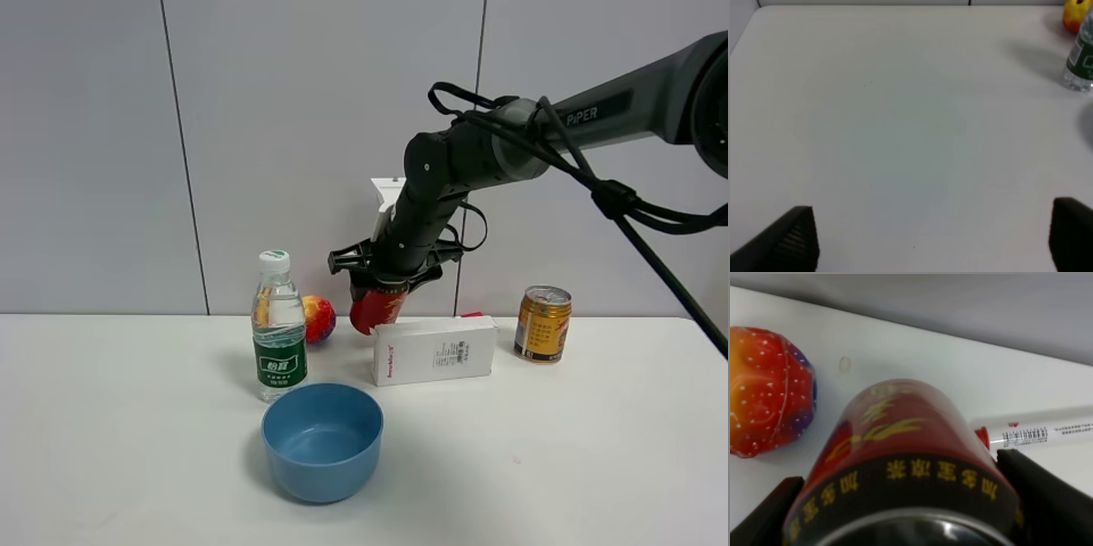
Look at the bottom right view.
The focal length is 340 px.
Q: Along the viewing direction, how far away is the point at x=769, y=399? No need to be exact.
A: Approx. 6 inches.
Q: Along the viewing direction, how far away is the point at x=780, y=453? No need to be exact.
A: Approx. 9 inches.
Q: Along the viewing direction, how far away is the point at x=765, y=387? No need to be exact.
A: Approx. 6 inches.
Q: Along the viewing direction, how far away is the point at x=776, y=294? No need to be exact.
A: Approx. 10 inches.
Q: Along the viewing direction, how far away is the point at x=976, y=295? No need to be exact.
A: Approx. 8 inches.
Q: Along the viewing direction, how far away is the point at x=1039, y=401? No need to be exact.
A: Approx. 9 inches.
